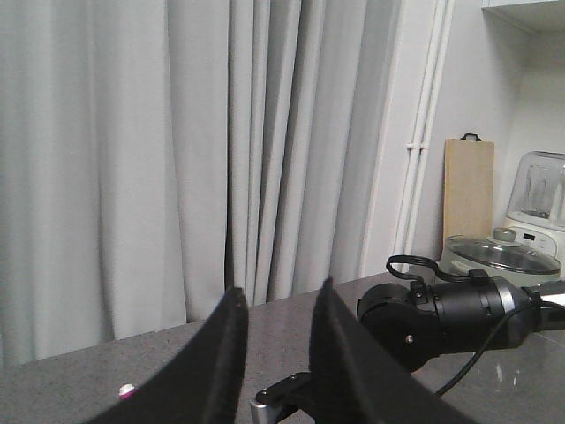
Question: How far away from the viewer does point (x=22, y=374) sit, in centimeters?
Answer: 60.6cm from the camera.

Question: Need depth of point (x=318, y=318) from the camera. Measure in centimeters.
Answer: It's about 10.7cm away.

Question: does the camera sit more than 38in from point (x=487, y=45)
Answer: yes

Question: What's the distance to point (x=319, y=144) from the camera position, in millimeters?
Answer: Roughly 956mm from the viewpoint.

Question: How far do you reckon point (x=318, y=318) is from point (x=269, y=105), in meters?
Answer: ~0.778m

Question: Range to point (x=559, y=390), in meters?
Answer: Somewhere near 0.723m.

